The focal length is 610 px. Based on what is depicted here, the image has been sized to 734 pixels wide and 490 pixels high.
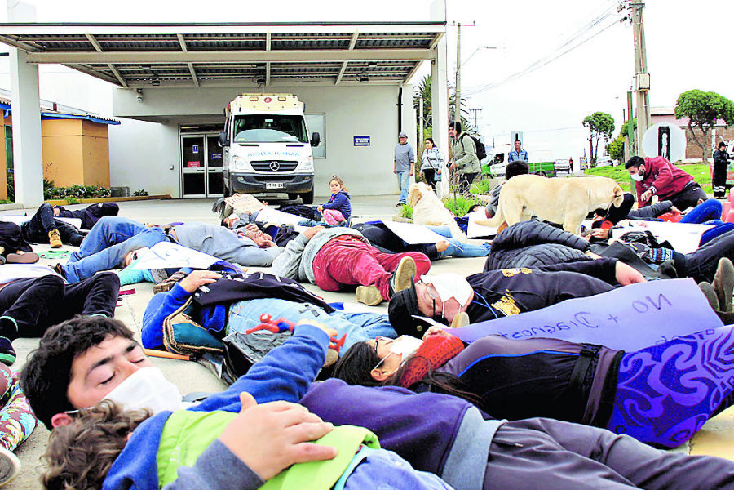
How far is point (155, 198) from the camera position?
25.2m

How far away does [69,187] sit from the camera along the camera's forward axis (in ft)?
75.0

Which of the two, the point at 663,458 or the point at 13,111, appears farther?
the point at 13,111

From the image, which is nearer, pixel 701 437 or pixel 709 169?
pixel 701 437

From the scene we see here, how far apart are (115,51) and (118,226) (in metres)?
13.7

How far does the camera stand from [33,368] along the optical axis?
182cm

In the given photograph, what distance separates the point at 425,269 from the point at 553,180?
9.35 ft

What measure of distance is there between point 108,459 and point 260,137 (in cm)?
1632

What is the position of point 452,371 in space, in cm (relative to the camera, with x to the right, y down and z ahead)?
(30, 45, 213)

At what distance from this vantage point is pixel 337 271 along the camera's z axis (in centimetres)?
474

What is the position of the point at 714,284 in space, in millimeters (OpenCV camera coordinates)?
(1792, 204, 3121)

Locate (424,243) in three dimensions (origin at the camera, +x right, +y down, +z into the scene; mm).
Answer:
(571, -12, 6016)

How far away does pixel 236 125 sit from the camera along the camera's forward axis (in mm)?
17297

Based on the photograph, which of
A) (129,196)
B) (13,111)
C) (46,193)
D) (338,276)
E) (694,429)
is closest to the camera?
(694,429)

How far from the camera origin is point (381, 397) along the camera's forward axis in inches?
70.8

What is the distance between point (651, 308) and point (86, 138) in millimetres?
24955

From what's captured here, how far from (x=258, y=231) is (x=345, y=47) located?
513 inches

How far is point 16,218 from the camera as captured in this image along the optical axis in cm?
890

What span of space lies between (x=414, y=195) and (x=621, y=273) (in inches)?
183

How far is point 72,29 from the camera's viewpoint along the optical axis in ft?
52.6

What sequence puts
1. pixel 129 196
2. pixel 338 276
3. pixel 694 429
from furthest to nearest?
1. pixel 129 196
2. pixel 338 276
3. pixel 694 429

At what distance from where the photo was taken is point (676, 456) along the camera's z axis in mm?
1562

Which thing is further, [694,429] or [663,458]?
[694,429]
